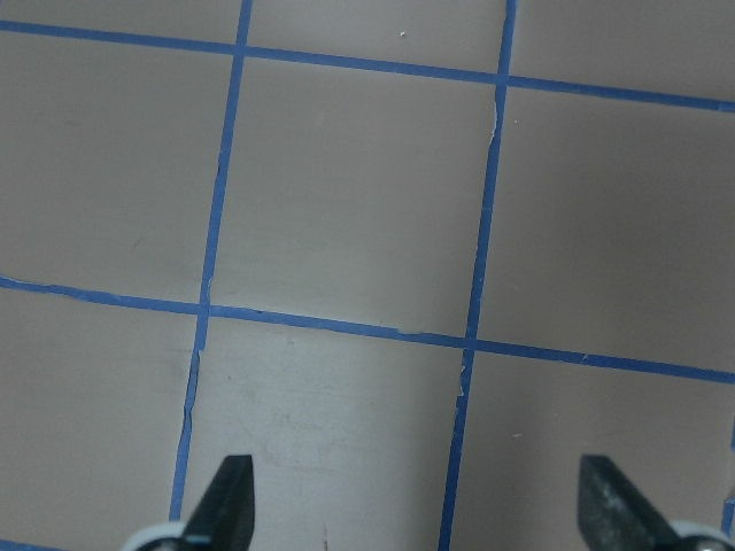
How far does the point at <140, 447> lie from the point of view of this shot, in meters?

From where the picture was taken, the point at <140, 447> is about 0.481 m away.

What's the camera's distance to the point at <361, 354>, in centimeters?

The distance between the lens and the point at <361, 354> is 47.6 cm.

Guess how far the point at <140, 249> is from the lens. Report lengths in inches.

The distance from the camera to the point at <140, 249> is 19.1 in.

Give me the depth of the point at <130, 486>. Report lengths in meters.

The estimated depth of the point at <130, 486> from the camera is 0.480 m.

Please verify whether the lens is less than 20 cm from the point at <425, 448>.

No.

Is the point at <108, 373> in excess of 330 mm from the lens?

Yes.

